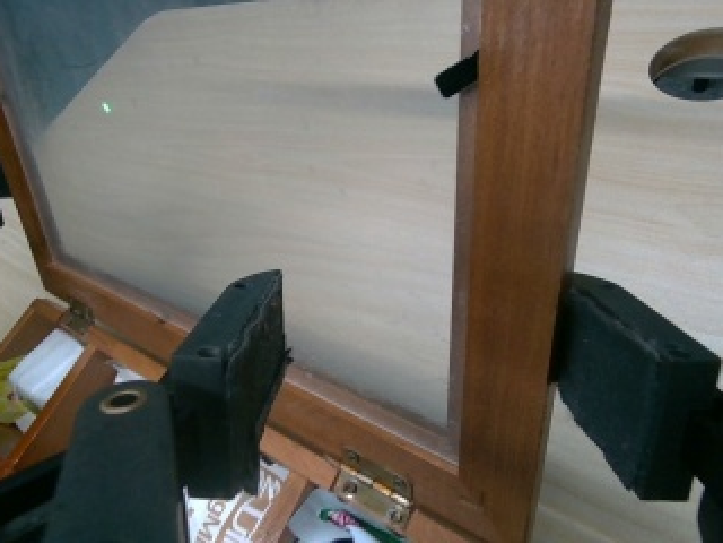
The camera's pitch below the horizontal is 51°.
